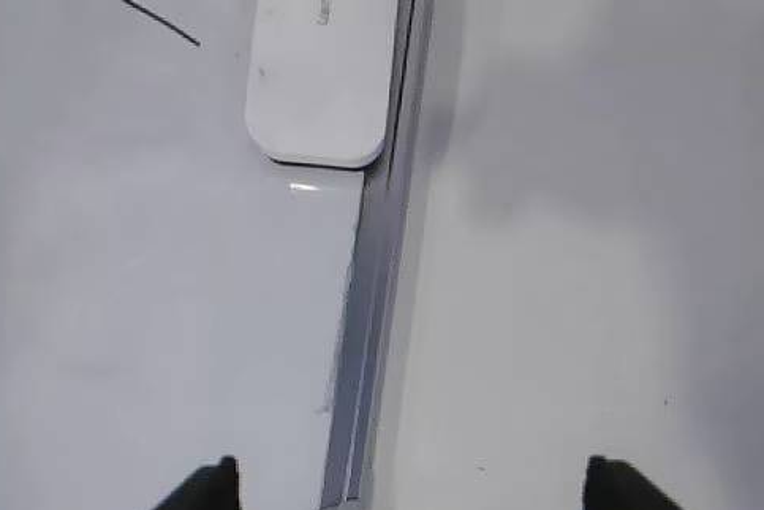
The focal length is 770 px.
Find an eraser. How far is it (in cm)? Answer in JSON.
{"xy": [321, 81], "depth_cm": 33.2}
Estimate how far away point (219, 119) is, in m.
0.36
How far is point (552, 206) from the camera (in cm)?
36.4
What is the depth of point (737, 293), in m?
0.36
